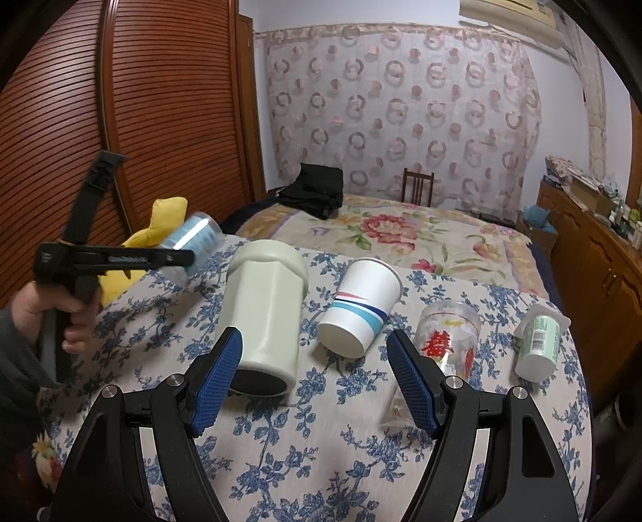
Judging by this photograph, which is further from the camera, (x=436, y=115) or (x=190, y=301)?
(x=436, y=115)

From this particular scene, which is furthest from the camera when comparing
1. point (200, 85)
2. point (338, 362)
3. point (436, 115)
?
point (436, 115)

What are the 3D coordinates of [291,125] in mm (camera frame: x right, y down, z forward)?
(-204, -1219, 1893)

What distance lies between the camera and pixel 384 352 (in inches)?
9.18

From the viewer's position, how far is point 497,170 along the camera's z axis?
1.40 metres

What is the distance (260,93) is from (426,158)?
1503mm

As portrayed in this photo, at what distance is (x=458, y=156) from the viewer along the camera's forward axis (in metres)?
1.52

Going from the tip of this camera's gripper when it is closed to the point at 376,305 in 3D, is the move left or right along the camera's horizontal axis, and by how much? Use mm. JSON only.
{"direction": "right", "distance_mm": 55}

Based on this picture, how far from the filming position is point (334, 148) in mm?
1879

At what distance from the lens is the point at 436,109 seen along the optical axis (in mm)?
1398

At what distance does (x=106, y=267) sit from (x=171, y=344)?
0.14 m

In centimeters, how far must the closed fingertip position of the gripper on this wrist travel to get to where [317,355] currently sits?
11.8

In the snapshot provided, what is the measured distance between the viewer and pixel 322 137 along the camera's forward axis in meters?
1.86

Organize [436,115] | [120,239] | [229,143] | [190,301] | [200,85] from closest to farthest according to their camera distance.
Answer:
[190,301]
[120,239]
[200,85]
[229,143]
[436,115]

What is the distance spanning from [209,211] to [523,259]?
1.43 metres

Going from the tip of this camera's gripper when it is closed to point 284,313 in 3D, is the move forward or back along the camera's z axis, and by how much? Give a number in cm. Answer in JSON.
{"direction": "forward", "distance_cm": 7.0}

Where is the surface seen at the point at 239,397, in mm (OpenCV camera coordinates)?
(-69, 119, 195)

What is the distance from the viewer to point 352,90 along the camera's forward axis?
5.100 feet

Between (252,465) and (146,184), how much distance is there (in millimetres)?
918

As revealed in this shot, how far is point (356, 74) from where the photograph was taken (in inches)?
57.65

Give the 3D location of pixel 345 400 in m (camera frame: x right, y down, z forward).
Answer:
(0.026, 0.116, 0.190)

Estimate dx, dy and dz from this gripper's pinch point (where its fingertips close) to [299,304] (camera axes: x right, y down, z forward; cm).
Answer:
(-1.5, -0.3, 9.0)

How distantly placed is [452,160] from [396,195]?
563 mm

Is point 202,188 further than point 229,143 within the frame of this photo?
No

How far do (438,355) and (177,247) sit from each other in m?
0.27

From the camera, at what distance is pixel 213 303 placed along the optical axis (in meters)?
0.30

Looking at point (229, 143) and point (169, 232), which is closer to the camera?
point (169, 232)
